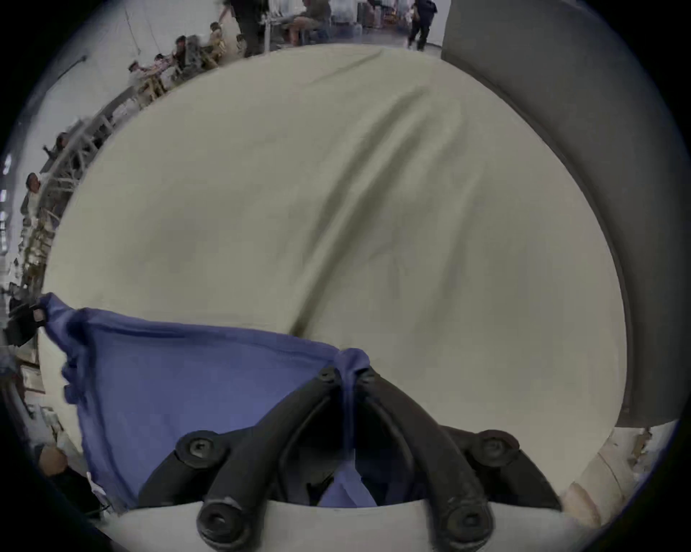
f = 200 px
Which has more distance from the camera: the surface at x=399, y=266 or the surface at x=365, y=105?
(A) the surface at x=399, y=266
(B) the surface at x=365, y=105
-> (B) the surface at x=365, y=105
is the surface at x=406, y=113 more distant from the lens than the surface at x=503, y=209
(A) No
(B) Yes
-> (B) Yes
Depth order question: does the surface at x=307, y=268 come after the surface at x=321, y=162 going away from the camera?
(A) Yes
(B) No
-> (B) No
